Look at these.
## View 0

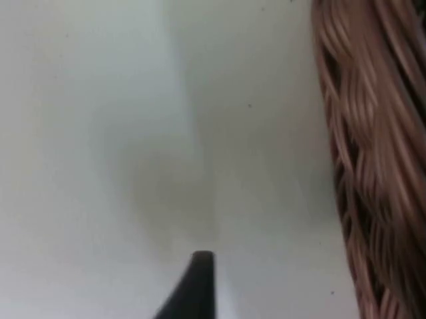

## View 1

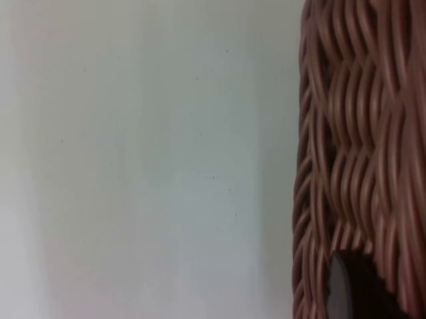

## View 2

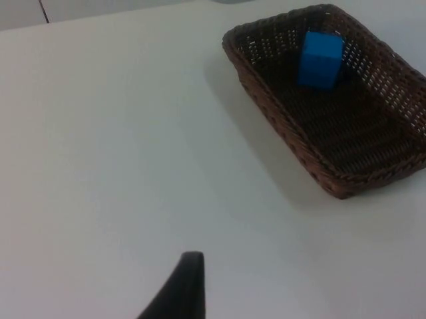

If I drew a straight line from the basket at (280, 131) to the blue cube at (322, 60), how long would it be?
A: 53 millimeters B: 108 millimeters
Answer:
B
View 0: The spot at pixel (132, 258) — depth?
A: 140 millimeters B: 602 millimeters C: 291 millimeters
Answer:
A
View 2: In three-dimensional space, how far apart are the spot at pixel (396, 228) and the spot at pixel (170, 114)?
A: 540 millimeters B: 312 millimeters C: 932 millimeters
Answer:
B
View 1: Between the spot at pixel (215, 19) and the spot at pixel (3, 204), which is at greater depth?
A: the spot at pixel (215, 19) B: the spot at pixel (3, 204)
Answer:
A
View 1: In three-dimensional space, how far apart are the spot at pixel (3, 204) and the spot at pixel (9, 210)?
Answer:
4 millimeters
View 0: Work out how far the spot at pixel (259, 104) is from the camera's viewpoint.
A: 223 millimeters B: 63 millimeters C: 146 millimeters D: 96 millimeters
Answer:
C
